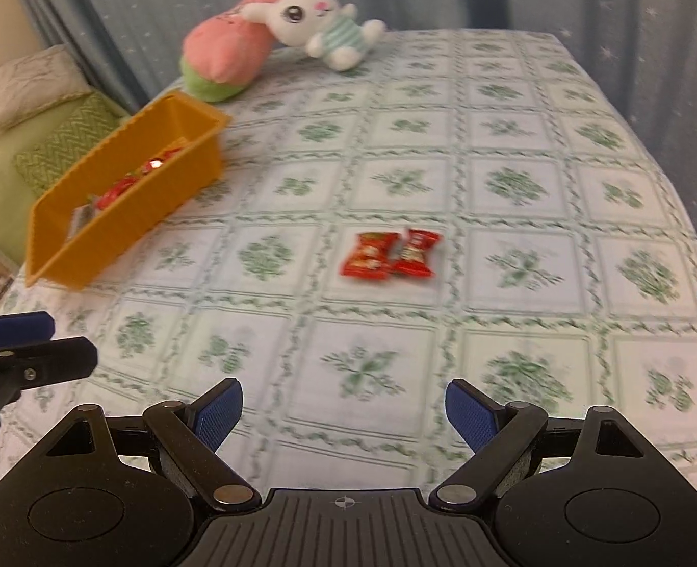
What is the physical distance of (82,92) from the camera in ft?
3.385

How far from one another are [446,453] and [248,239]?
0.773 feet

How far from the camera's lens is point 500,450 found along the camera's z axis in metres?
0.070

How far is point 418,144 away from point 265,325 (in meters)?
0.224

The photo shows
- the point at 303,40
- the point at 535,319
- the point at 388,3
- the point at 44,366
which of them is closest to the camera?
the point at 44,366

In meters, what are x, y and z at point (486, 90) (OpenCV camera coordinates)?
(0.165, -0.232, 0.394)

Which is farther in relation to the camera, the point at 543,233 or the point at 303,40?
the point at 303,40

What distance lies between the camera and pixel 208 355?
10.33 inches

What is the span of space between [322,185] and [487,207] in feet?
0.491

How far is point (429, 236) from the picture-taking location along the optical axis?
0.261 m

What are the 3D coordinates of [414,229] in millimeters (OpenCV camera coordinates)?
(46, -38, 266)

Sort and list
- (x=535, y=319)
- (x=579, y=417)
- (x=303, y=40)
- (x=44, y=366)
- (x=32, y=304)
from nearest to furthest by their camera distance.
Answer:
(x=44, y=366) < (x=579, y=417) < (x=535, y=319) < (x=32, y=304) < (x=303, y=40)

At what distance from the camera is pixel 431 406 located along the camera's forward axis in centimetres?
20.7

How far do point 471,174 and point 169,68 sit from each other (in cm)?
121.5

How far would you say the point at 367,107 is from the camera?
1.350ft

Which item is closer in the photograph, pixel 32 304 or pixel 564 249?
pixel 564 249

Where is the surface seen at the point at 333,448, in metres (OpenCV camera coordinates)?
(-0.008, 0.094, 0.204)

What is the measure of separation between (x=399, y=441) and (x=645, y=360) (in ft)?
0.542

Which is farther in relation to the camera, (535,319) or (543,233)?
(543,233)

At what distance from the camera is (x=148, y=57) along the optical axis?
103.3 cm

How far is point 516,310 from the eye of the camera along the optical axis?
0.230 m

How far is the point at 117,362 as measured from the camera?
27.8 cm

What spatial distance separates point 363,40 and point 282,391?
49.8 cm
